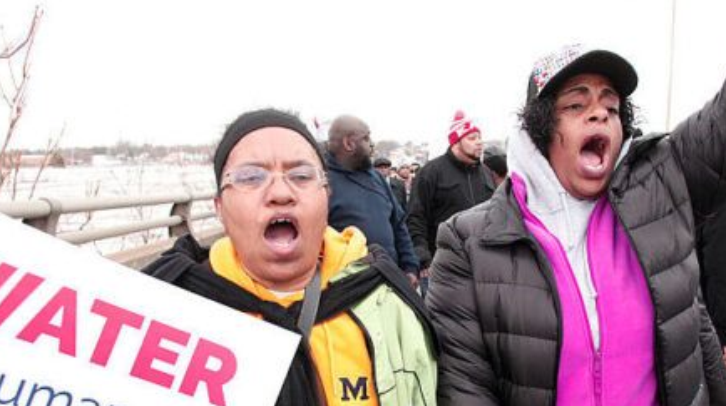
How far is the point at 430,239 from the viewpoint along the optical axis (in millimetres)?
5704

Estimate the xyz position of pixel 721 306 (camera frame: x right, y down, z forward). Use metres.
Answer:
(1.72, 0.50, 2.65)

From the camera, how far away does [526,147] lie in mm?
1757

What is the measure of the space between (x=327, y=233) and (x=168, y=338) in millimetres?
497

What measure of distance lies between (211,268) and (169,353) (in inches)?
11.0

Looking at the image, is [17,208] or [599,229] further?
[17,208]

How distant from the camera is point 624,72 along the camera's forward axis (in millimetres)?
1682

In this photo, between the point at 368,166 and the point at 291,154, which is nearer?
the point at 291,154

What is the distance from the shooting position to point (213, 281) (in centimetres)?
137

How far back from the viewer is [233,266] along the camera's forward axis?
144 cm

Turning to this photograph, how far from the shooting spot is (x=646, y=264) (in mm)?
1535

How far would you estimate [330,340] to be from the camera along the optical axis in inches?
54.2

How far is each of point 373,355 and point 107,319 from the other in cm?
58

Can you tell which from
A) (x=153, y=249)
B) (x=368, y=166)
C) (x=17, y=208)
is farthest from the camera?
(x=153, y=249)

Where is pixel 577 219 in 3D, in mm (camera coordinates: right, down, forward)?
(639, 52, 1681)

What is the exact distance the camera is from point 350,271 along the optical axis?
1.47 meters

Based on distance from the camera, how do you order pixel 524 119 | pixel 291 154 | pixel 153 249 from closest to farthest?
pixel 291 154 < pixel 524 119 < pixel 153 249

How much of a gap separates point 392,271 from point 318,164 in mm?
343

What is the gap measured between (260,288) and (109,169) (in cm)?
987

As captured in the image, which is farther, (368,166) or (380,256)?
(368,166)

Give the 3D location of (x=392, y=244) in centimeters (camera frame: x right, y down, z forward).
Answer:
(23, 32, 430)

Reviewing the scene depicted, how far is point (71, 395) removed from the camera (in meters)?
1.16

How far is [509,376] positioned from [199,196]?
3.81 metres
